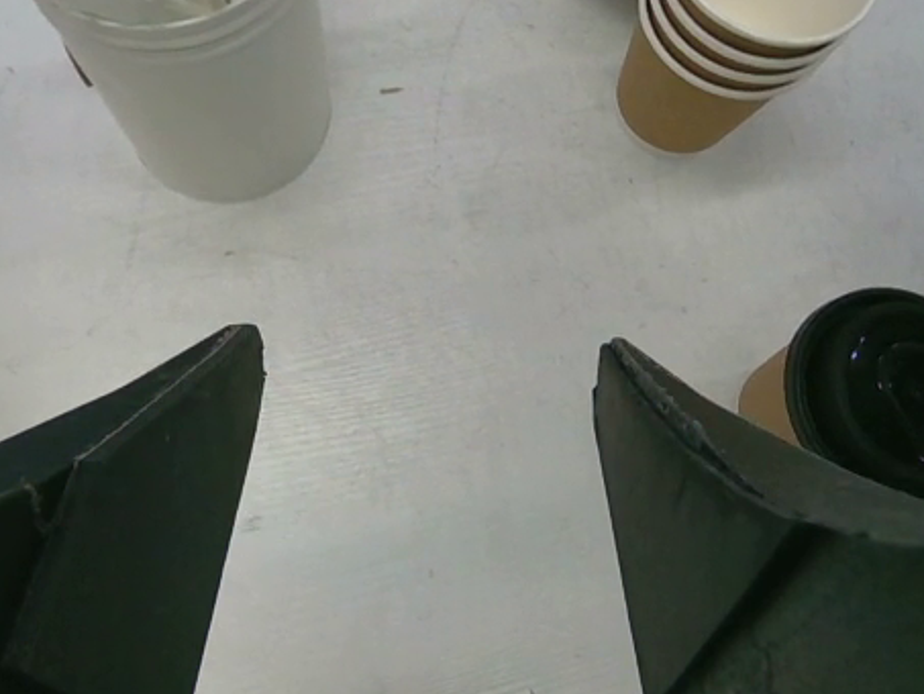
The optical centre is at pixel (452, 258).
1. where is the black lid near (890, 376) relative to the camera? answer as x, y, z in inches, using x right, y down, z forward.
6.5, 1.8, 11.8
